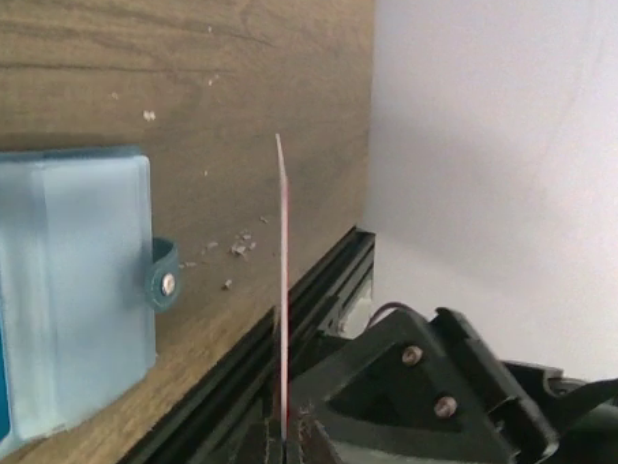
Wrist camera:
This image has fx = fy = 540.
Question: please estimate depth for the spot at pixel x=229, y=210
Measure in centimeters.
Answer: Roughly 33.4 centimetres.

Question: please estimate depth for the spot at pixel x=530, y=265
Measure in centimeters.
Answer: Roughly 72.8 centimetres.

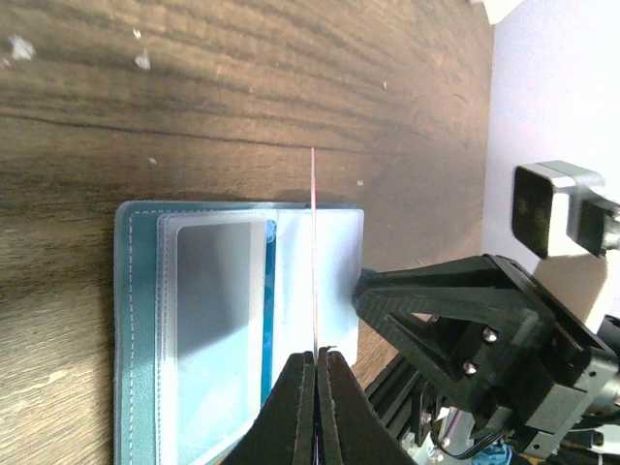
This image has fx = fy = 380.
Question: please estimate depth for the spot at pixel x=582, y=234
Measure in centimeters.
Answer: Roughly 16.8 centimetres.

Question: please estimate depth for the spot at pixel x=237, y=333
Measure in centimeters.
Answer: Roughly 14.9 centimetres.

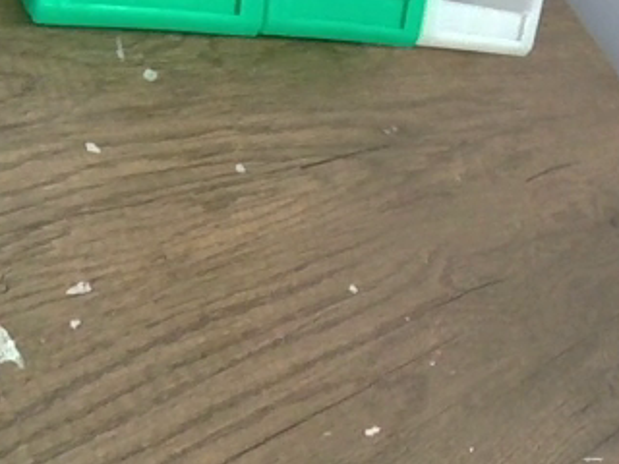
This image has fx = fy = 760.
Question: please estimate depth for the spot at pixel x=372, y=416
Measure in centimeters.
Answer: Roughly 36.0 centimetres.

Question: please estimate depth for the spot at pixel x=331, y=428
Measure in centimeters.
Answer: Roughly 34.5 centimetres.

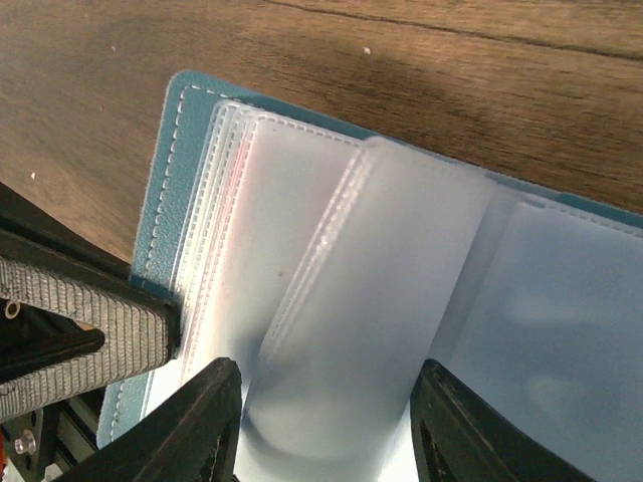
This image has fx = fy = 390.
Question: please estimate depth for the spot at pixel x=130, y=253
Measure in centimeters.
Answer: Roughly 19.3 centimetres.

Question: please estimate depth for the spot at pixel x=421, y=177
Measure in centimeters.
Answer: Roughly 8.7 centimetres.

